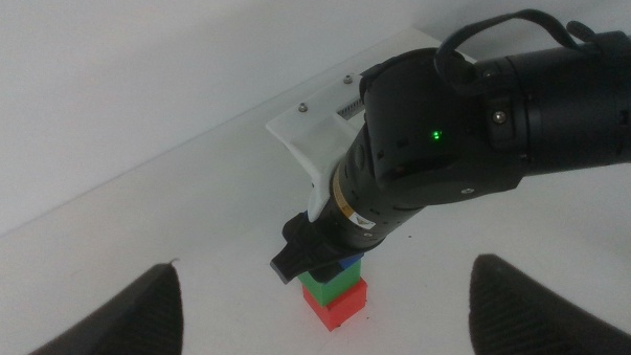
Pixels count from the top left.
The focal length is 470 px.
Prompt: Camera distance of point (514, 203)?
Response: 609 mm

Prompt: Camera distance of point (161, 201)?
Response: 650 mm

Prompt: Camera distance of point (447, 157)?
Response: 197 mm

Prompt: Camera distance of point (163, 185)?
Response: 669 mm

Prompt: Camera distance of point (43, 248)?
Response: 610 mm

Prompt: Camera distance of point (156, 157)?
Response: 707 mm

